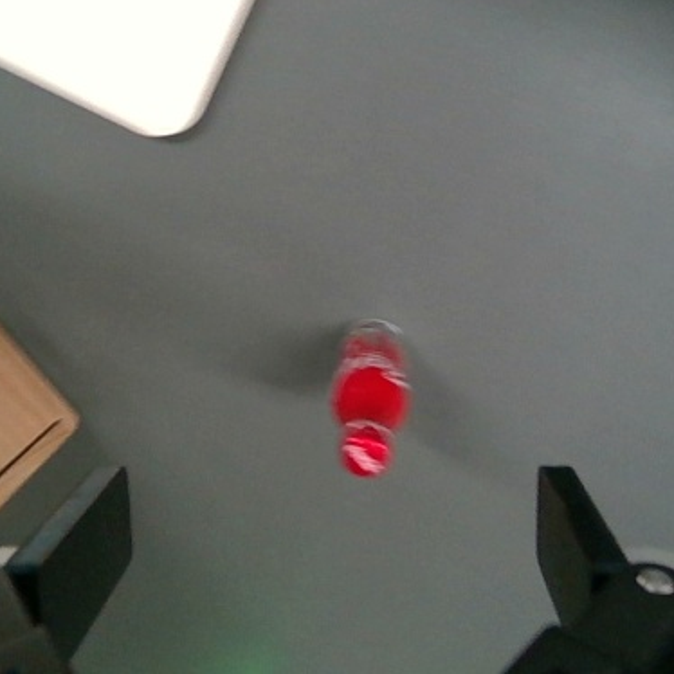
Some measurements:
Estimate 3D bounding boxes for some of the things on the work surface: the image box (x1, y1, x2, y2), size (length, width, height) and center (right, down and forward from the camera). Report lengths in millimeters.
red bottle: [332, 321, 411, 478], [49, 38, 187], [25, 31, 506] mm

